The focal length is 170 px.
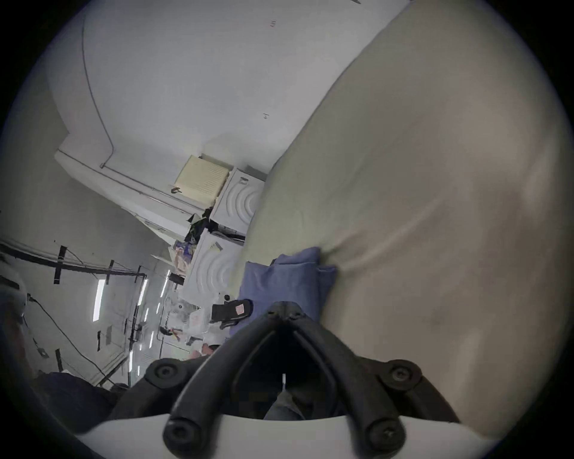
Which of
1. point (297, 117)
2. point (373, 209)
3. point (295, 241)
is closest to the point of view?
point (373, 209)

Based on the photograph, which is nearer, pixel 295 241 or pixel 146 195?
pixel 295 241

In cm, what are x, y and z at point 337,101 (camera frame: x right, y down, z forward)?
(18.1, -45.6, 47.5)

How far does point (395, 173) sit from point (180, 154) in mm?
2142

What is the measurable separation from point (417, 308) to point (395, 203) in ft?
0.344

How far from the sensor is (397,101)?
0.177 metres

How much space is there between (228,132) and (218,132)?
10.6 cm

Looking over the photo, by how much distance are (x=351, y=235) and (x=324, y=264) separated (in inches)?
2.26

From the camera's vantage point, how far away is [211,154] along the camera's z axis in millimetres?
1544

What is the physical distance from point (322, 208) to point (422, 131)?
207 millimetres

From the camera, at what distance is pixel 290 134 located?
45.02 inches

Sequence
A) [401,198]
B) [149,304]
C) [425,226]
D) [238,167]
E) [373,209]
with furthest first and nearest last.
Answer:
[149,304] > [238,167] > [373,209] > [401,198] > [425,226]

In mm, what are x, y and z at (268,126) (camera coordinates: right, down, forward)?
(-136, -771, 1116)

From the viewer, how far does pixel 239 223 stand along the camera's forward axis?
1.351 metres

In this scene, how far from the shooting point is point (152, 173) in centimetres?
184.1

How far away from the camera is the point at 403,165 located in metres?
0.150

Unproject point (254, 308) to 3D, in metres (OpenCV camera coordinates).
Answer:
(-0.058, 0.141, 0.279)

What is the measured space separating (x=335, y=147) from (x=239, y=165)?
1.516m

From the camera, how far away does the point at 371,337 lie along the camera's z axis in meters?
0.117

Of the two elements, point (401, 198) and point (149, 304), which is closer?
point (401, 198)

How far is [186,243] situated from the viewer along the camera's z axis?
1258mm

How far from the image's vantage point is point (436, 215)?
0.336 ft

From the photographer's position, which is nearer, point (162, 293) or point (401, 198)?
point (401, 198)
